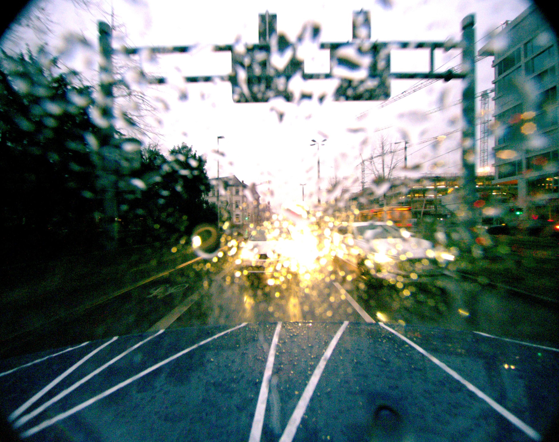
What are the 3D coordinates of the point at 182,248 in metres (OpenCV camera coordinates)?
(-4.66, 1.20, 9.37)

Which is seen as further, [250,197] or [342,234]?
[250,197]

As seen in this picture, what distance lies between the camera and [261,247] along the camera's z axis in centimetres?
604

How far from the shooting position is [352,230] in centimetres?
686

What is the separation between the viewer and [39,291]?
3.79 meters

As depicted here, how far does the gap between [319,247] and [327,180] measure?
40.5ft

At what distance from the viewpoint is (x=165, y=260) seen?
26.3ft

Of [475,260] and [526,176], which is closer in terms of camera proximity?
[475,260]

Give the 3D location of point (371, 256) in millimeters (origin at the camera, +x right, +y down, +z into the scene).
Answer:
(2367, 870, 5084)

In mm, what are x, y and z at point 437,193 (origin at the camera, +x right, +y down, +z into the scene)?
(53315, -9882, 66615)

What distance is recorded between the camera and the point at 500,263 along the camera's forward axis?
17.5ft

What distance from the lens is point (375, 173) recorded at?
1142cm

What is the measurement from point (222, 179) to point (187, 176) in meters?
52.2

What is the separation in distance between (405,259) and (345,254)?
1622mm

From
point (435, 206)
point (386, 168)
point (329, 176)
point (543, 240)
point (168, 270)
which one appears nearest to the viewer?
point (168, 270)

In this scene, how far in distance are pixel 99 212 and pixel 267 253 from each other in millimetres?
5127

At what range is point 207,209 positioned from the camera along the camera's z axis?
15.9 m

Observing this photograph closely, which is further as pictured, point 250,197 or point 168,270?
point 250,197

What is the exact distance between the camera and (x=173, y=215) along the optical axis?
1213cm

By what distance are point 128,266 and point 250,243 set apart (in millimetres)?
3767

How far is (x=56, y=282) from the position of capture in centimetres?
409

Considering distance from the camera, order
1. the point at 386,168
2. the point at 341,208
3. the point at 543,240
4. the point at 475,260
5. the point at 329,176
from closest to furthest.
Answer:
the point at 475,260
the point at 386,168
the point at 543,240
the point at 329,176
the point at 341,208

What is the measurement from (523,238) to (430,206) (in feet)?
204
